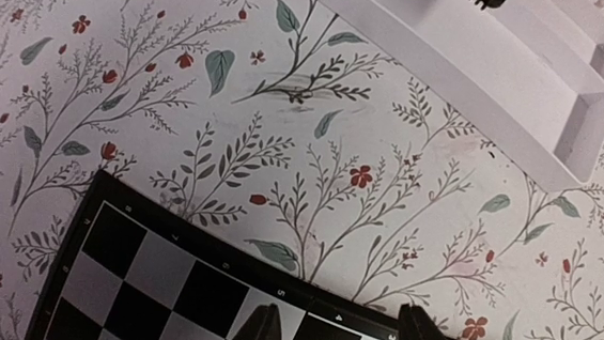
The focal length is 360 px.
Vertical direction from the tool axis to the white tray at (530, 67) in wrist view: up
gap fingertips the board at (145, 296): 127 millimeters
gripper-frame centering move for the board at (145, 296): 103 millimeters left, 59 millimeters down
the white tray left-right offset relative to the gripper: 154 millimeters right
